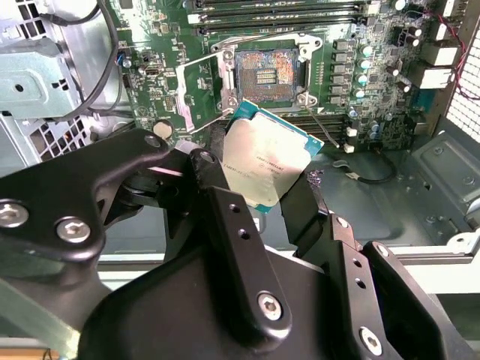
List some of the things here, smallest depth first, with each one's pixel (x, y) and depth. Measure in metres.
red thin wire: [463, 49], 0.241 m
black cable: [55, 19], 0.273 m
green motherboard: [344, 66], 0.278 m
black cable: [392, 175], 0.294 m
black cable: [102, 112], 0.330 m
black cable: [124, 114], 0.333 m
black cable: [130, 126], 0.339 m

